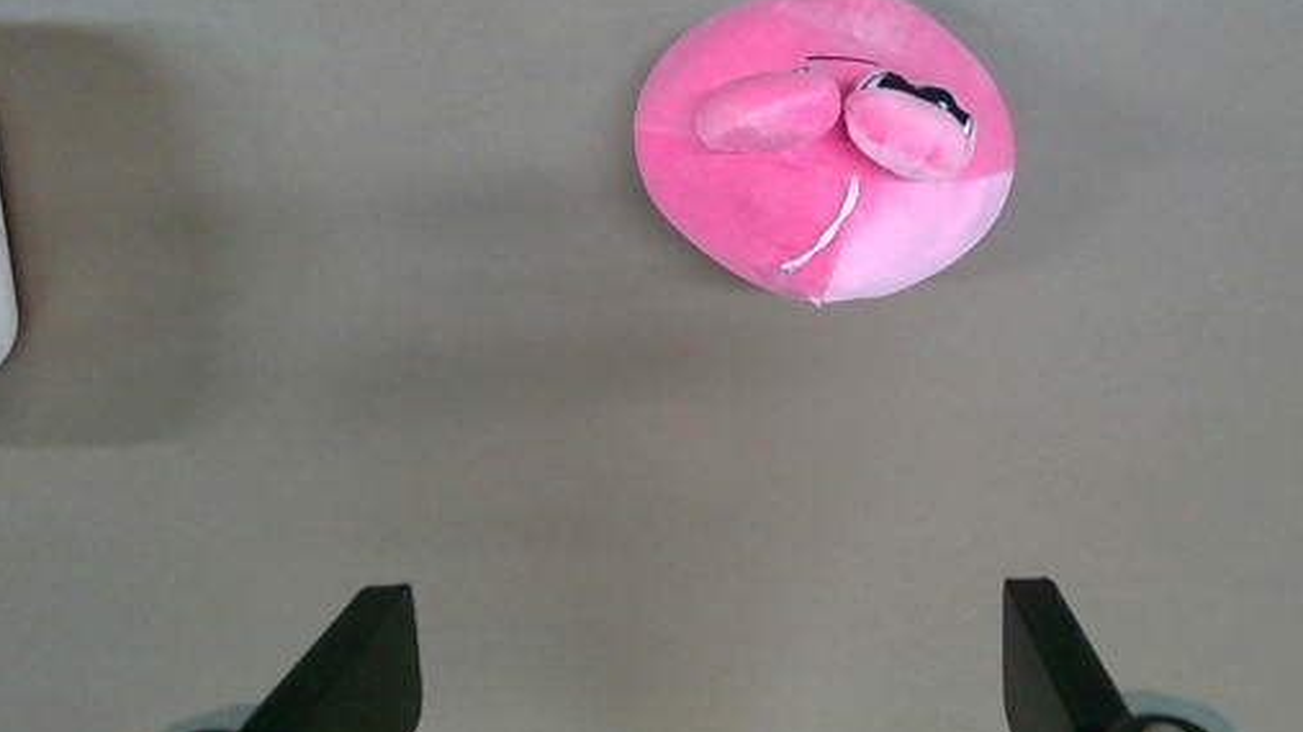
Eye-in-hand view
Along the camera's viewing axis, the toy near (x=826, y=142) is 42.4 cm out.
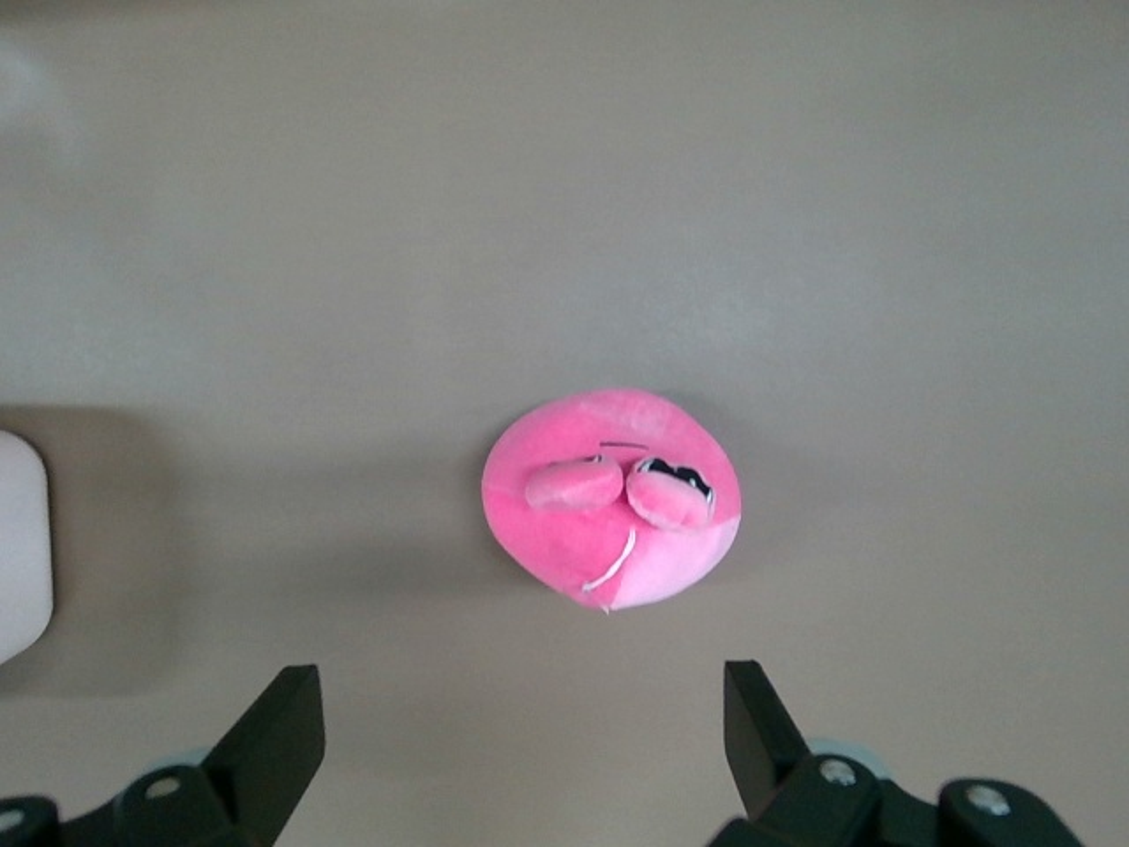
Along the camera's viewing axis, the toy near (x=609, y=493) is 40.5 cm out.
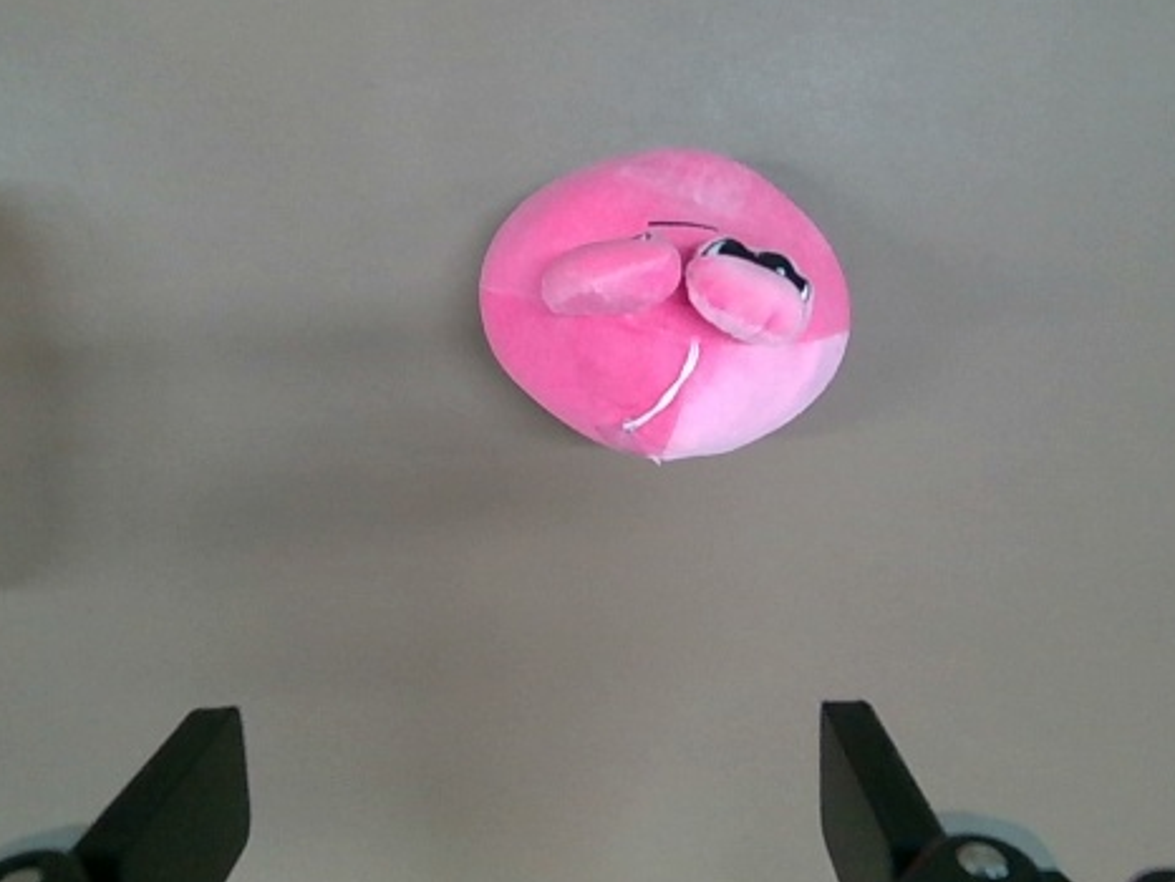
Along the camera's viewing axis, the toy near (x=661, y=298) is 41.2 cm out.
